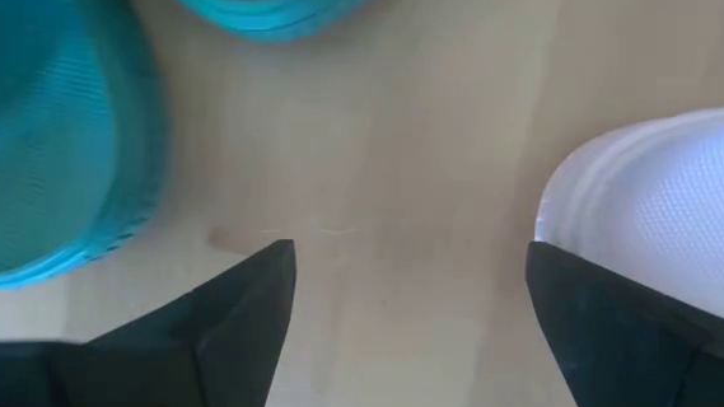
[request] Range to the surface at [177, 327]?
[reply] 6.6 cm
[request] Range to the green slides seen at [41, 141]?
[reply] 11.7 cm
[request] Range to the surface at [176, 145]?
[reply] 13.7 cm
[request] Range to the surface at [457, 14]?
[reply] 12.4 cm
[request] Range to the surface at [313, 9]?
[reply] 10.3 cm
